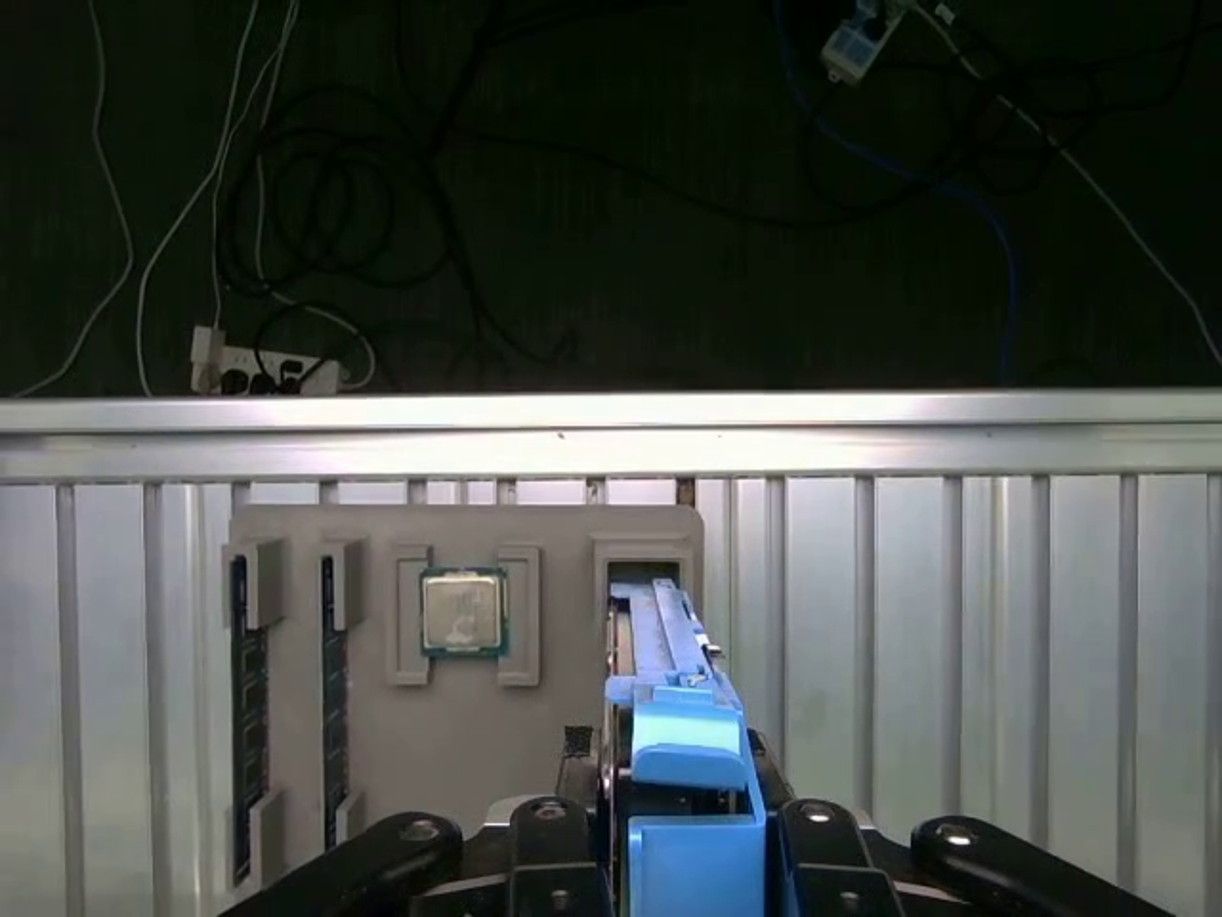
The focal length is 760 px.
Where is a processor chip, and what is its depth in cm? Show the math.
Pixel: (461, 600)
Endpoints: (462, 571), (465, 655)
Apparent size = √((465 - 462)² + (655 - 571)²) = 84 px
Physical size ≈ 3.6 cm
Depth = focal length × physical size / apparent size = 760 × 3.6 / 84 = 32.6 cm
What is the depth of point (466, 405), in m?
0.34
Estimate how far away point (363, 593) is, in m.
0.33
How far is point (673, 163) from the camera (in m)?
1.16
